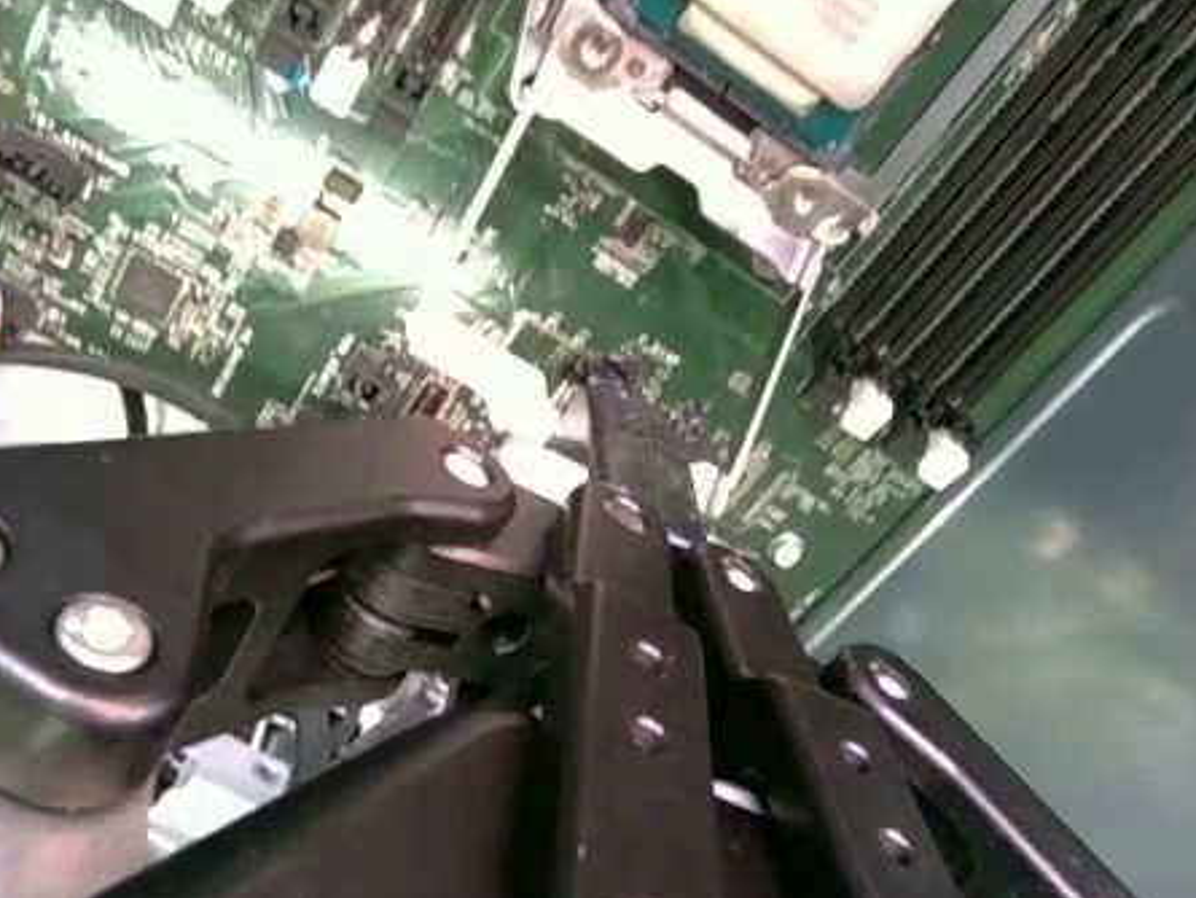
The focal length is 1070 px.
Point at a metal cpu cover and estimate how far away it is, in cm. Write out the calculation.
Position in the image: (603, 82)
Edges: (550, 35), (816, 253)
Size in pixels = sqrt((816 - 550)^2 + (253 - 35)^2) = 344 px
Actual size ≈ 6.1 cm
Depth = focal length * actual size / size in pixels = 1070 * 6.1 / 344 = 19.0 cm
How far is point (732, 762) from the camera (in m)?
0.103
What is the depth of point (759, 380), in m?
0.220
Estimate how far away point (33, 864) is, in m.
0.067
